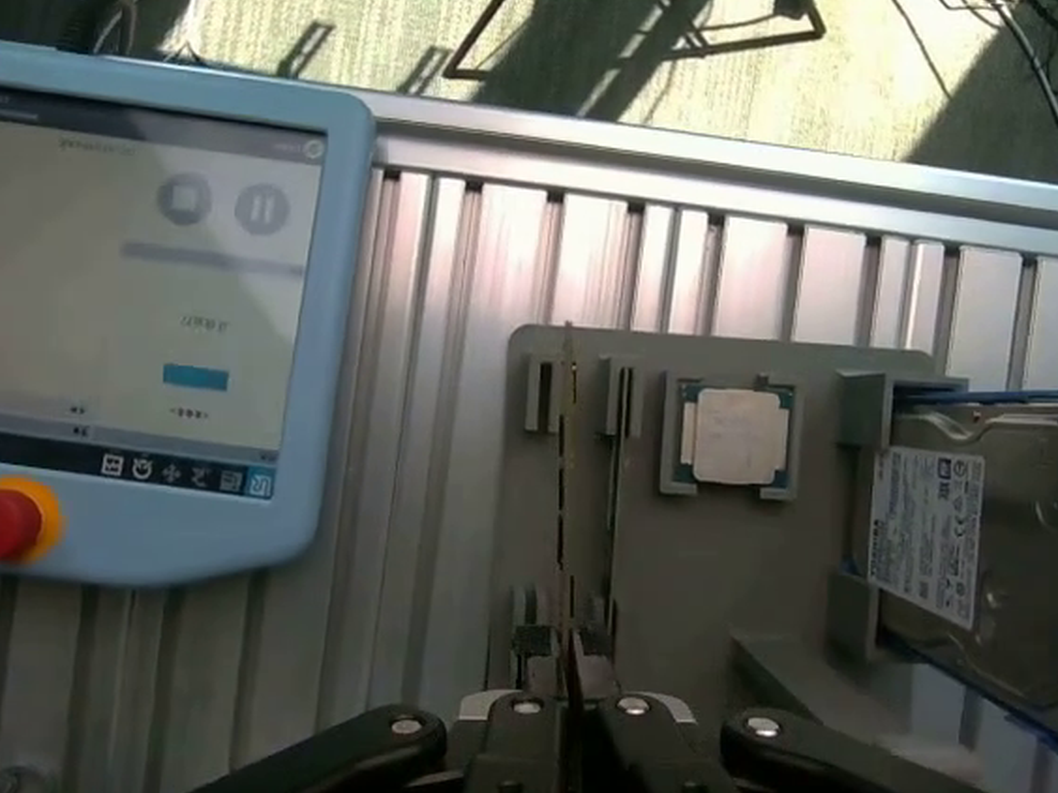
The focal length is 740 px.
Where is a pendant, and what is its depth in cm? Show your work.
Location: (96, 284)
Opposite edges: (79, 581), (143, 65)
Size in the image = sqrt((143 - 79)^2 + (581 - 65)^2) = 520 px
Actual size: about 22.5 cm
Distance from the camera = focal length * actual size / size in the image = 740 * 22.5 / 520 = 32.0 cm
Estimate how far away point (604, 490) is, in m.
0.352
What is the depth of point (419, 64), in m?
1.186
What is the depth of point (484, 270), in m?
0.357
